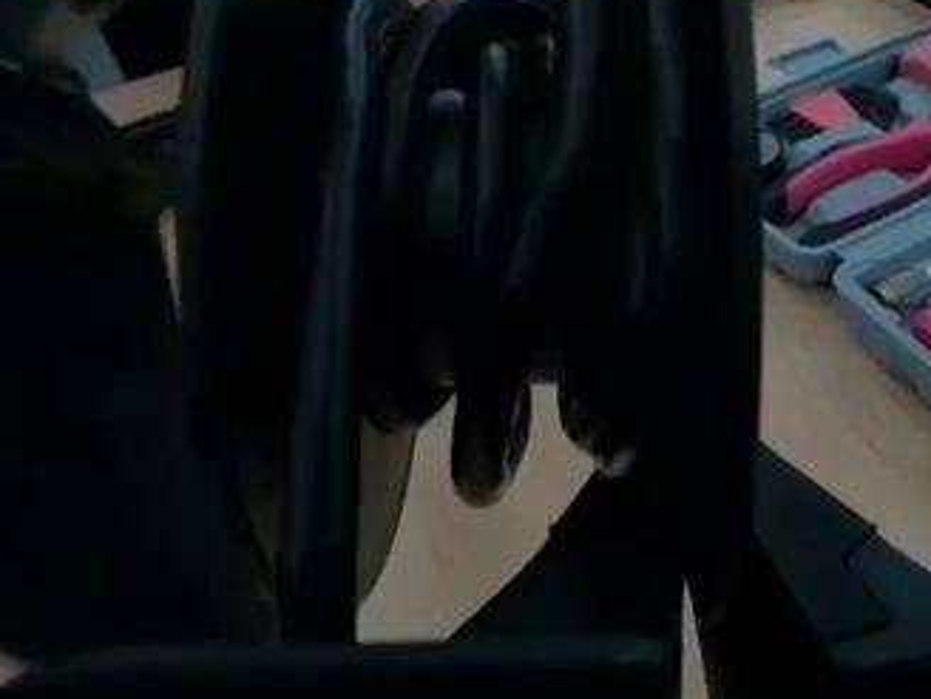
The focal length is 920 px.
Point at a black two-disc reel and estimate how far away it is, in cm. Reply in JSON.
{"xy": [472, 203], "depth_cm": 8.6}
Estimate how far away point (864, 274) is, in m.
0.361
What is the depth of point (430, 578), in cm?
31.4
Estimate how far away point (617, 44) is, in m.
0.085
